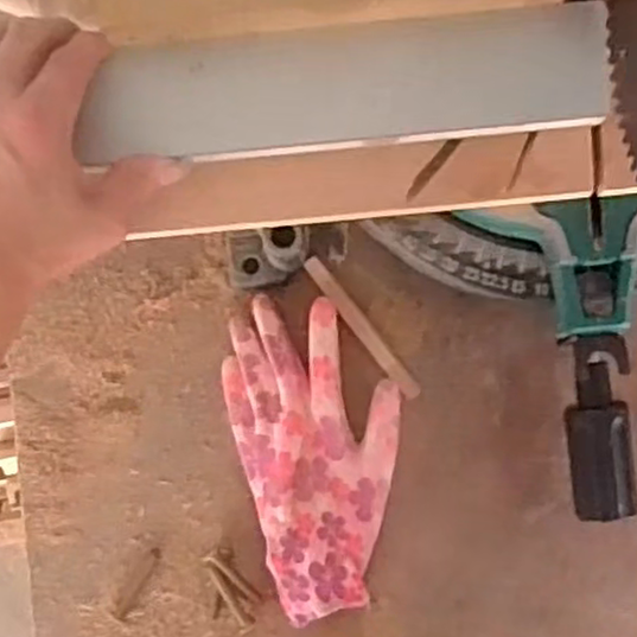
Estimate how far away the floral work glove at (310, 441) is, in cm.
54.1
